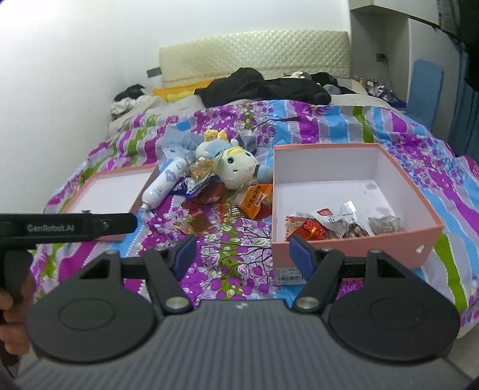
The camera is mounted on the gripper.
Question: Were the plush toy and the white bottle located at 163,186 swapped, would the camera then see the plush toy to the right or left of the white bottle located at 163,186? Format: JSON
Answer: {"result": "left"}

Question: Explaining to a person looking back at the camera: is the plush toy on their left or right relative to the white bottle located at 163,186? Format: JSON
Answer: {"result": "left"}

Question: If the photo were flipped vertically, which side would the pink box located at 356,246 be on, right or left? Format: JSON
Answer: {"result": "right"}

